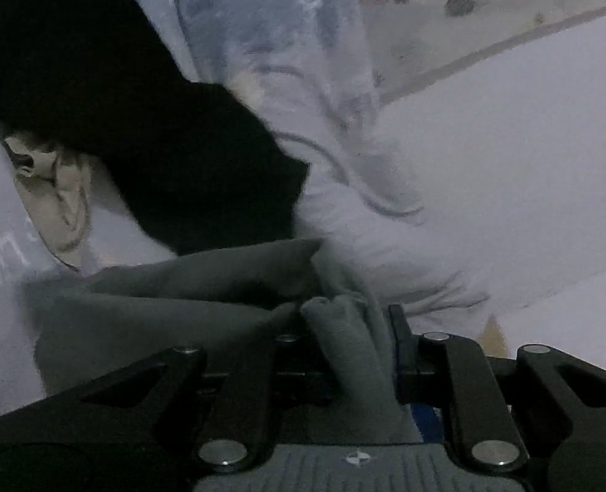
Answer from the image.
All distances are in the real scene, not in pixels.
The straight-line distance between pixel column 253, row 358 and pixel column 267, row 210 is 568 millimeters.
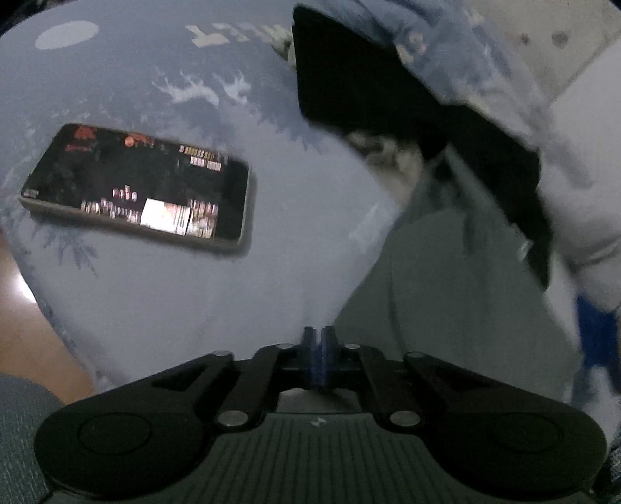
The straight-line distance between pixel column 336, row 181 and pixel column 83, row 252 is 198 millimeters.
